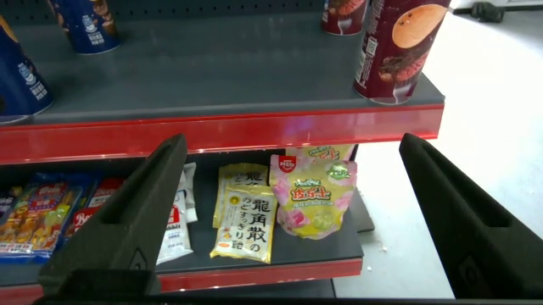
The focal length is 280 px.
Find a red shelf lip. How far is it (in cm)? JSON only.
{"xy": [115, 139], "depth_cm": 30.0}
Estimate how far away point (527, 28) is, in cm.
240.9
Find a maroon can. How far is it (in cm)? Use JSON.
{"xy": [404, 24], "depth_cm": 25.4}
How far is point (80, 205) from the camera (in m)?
0.697
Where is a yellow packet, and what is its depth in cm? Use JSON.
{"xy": [246, 230], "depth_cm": 65.6}
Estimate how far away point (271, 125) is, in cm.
30.8
